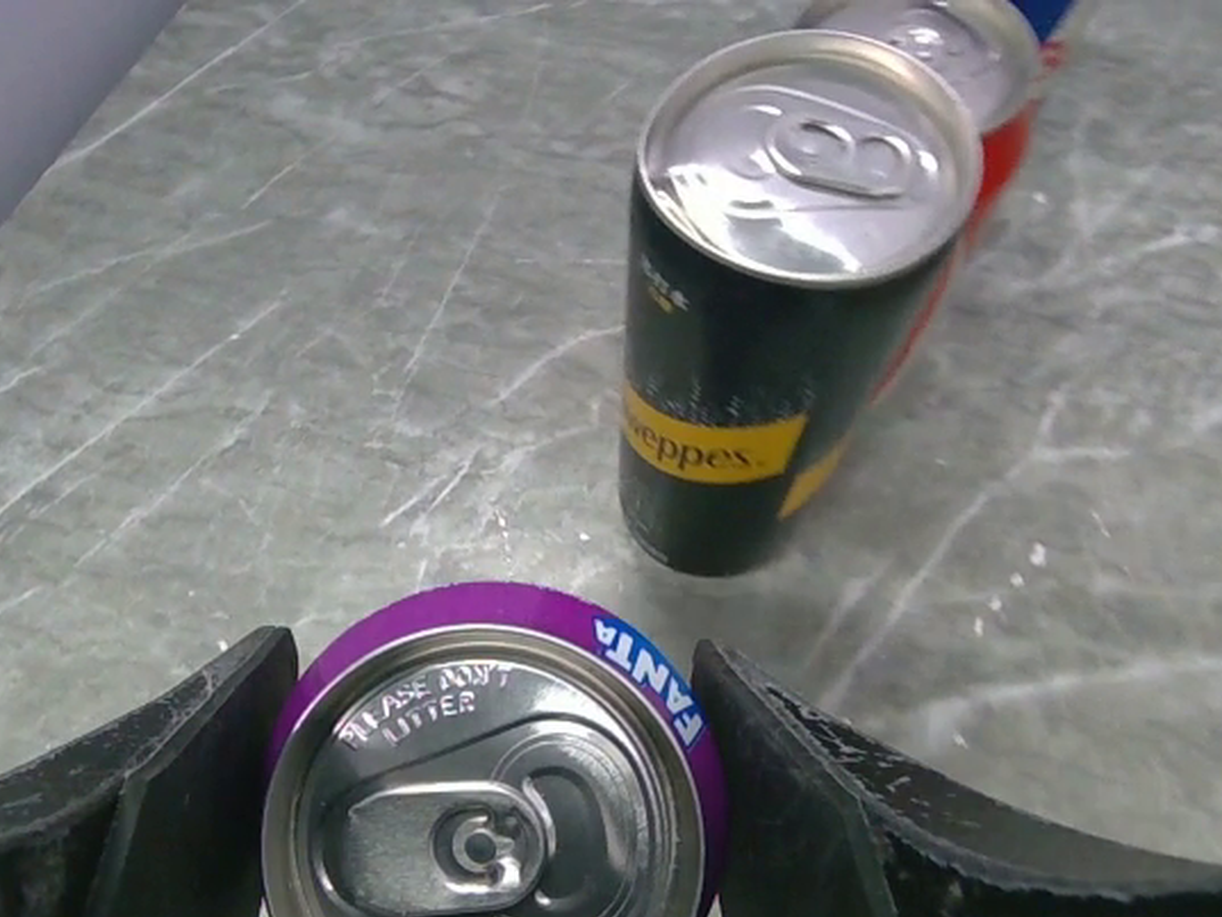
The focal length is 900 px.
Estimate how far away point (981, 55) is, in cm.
19.2
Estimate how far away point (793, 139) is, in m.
0.145
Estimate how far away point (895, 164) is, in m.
0.142
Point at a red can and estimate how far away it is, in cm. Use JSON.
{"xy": [977, 44], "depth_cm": 19.3}
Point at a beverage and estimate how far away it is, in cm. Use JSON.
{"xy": [806, 183], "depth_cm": 14.2}
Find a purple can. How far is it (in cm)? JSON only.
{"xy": [497, 818], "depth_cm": 10.7}
